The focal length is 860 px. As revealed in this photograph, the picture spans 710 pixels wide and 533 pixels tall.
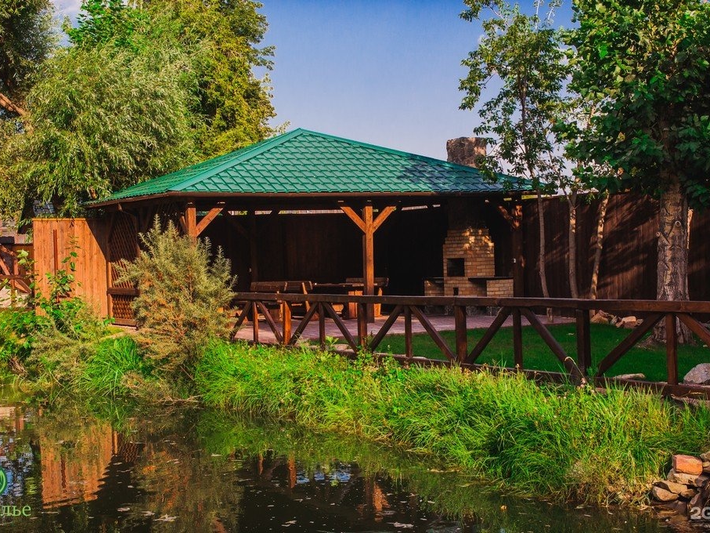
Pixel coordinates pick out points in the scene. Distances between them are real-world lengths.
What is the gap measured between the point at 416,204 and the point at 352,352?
7.20 metres

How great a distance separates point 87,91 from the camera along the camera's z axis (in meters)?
21.6

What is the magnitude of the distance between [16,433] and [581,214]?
10.6 m

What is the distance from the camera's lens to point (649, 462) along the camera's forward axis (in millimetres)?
6876

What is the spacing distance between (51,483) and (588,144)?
8.75 m

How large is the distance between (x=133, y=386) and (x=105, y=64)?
513 inches

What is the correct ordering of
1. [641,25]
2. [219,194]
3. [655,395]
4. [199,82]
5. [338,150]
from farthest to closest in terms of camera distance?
[199,82] → [338,150] → [219,194] → [641,25] → [655,395]

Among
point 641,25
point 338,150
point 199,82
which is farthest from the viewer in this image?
point 199,82

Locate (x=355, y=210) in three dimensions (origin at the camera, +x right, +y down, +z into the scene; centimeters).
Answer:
(2, -115, 1758)

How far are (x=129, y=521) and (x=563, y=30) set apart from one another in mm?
10295

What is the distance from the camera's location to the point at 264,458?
8.71 m

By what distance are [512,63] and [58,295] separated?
30.2 feet

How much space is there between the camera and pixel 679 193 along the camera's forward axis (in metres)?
12.3

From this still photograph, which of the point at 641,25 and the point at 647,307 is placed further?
the point at 641,25

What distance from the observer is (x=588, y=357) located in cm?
839

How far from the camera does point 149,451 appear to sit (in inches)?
358

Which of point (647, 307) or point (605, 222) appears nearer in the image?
point (647, 307)

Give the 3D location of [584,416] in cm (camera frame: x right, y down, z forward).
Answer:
(195, 127, 734)

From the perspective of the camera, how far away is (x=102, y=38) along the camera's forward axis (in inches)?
1054

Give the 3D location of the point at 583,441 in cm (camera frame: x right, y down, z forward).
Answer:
(189, 145, 713)

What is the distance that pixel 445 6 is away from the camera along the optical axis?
25.0m

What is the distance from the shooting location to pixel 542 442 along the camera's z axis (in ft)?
24.0

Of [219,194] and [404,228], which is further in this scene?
[404,228]
